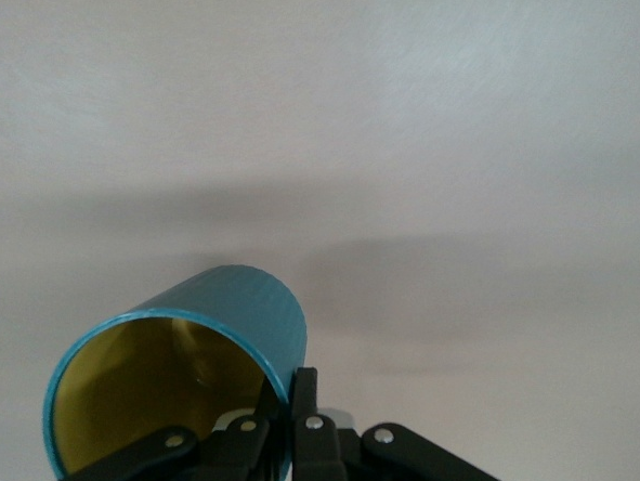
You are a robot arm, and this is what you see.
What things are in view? A blue cup with a yellowish inside, black gripper fingers with screws, and a plain pale surface.
Compute the depth of the spot at pixel (298,280) in camera coordinates. Use a full sentence. In camera coordinates, the spot at pixel (298,280) has a depth of 12.2 in.
Which is nearer to the camera, would you say: the spot at pixel (90,455) or the cup near (197,354)? Use a full sentence. Out of the spot at pixel (90,455) and the cup near (197,354), closest to the camera is the spot at pixel (90,455).
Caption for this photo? Gripper holding a blue cup by its rim
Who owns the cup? The photo can't show who owns it.
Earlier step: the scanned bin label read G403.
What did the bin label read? G403
